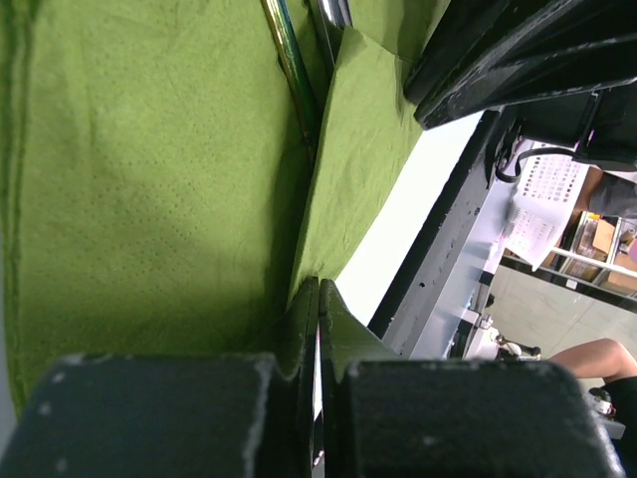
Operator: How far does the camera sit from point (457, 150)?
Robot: 0.287m.
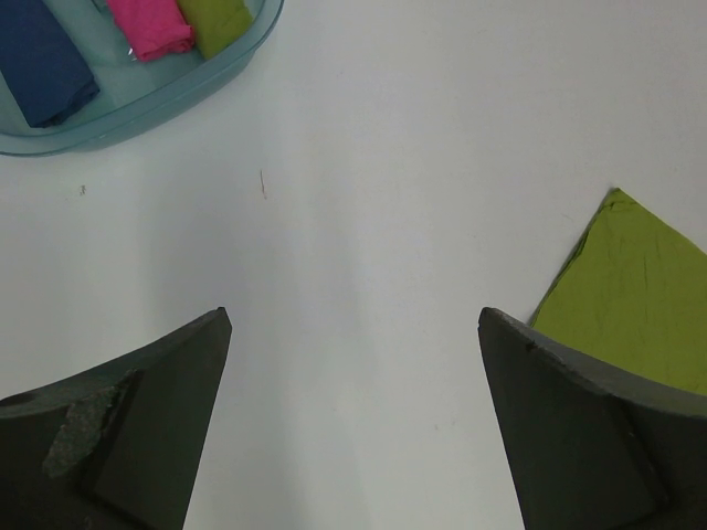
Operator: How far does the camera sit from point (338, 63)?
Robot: 0.370m.
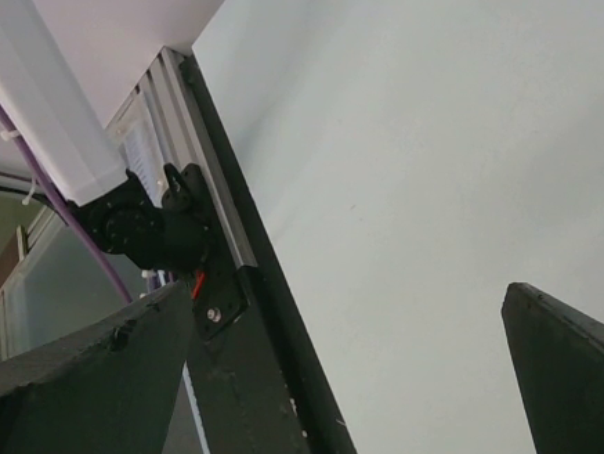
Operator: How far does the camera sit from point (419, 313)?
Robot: 0.396m.
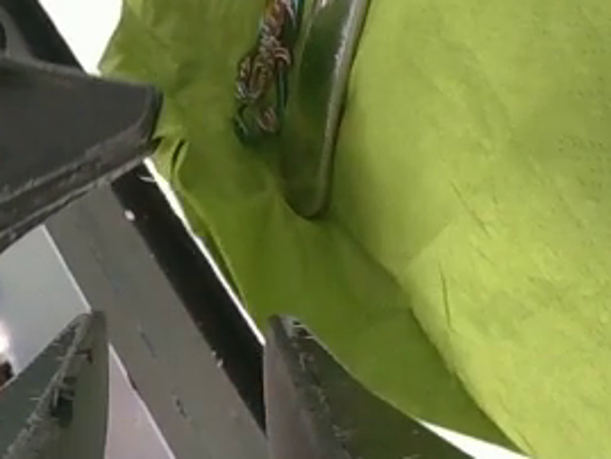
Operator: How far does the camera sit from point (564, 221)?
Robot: 0.172m.
